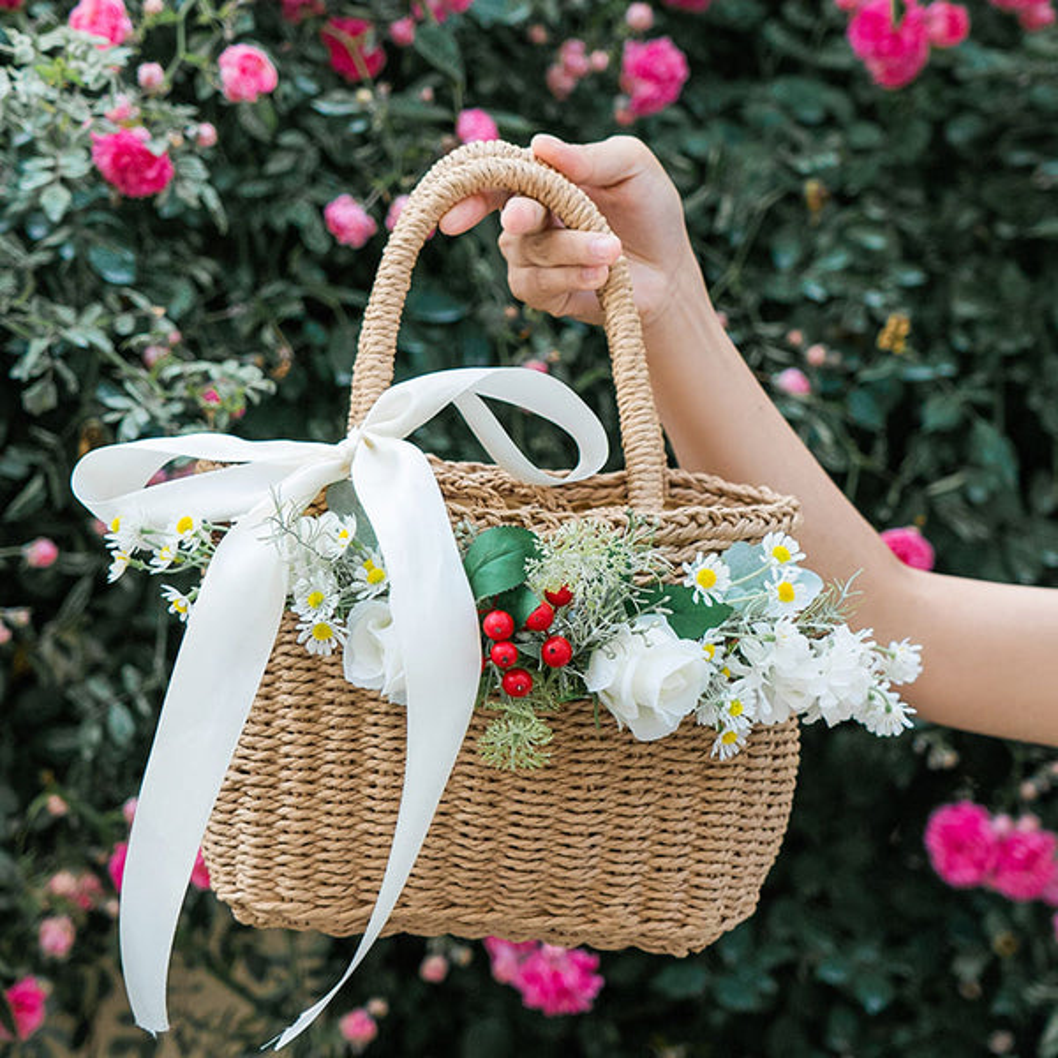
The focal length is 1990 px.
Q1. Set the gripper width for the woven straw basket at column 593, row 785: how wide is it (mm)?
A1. about 234 millimeters

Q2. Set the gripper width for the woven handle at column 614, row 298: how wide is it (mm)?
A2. about 145 millimeters

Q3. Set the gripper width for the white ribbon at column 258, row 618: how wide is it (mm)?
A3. about 189 millimeters

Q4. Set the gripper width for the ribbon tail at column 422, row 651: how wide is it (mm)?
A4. about 32 millimeters

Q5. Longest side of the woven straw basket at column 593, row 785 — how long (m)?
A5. about 0.329 meters

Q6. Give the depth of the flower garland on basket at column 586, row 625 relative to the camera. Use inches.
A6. about 32.6 inches

